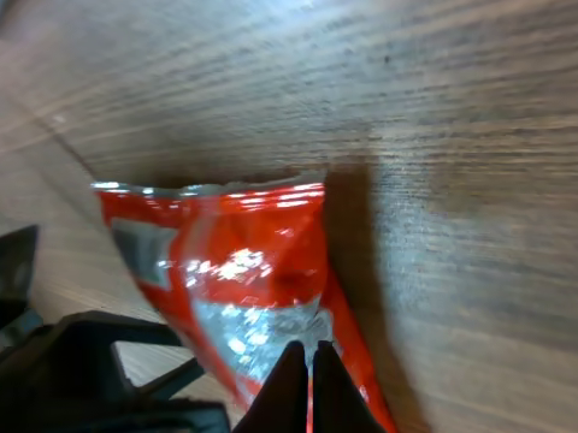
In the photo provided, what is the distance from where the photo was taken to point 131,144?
165 millimetres

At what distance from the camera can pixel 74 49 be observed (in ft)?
0.50

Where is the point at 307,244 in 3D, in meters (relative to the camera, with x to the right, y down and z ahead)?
(0.006, 0.008, 0.113)

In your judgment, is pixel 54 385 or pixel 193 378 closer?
pixel 54 385

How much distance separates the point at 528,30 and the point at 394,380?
126mm

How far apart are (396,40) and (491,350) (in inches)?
3.54

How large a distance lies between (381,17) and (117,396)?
8.32 inches

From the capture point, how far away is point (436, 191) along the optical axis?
9.4 cm

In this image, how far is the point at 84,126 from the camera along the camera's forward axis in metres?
0.18

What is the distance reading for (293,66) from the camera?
3.88 inches

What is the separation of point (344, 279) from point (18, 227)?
136mm

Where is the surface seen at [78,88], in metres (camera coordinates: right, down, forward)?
(-0.087, -0.053, 0.165)

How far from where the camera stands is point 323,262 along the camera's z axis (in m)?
0.12

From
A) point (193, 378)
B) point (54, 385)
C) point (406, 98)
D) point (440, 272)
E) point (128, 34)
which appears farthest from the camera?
point (193, 378)

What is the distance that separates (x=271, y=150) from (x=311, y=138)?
0.02 m

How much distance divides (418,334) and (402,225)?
43mm

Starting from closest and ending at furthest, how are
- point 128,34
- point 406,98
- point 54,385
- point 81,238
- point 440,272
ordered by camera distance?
point 406,98
point 440,272
point 128,34
point 54,385
point 81,238

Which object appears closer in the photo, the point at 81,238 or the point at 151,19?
the point at 151,19

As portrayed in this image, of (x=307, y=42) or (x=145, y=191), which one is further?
(x=145, y=191)

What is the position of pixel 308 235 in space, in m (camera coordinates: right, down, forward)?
(0.006, 0.005, 0.112)

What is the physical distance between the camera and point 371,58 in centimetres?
8.6

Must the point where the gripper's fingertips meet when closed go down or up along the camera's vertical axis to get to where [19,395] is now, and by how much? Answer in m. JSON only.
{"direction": "down", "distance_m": 0.034}

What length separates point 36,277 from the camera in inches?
16.54

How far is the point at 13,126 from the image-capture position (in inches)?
9.06

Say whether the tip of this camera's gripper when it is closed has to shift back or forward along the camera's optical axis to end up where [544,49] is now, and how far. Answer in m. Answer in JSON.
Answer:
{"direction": "back", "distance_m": 0.029}

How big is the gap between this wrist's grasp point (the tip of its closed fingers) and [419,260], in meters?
0.04

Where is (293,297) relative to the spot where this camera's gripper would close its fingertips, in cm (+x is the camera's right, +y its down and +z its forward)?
(-0.3, -1.0, 2.1)
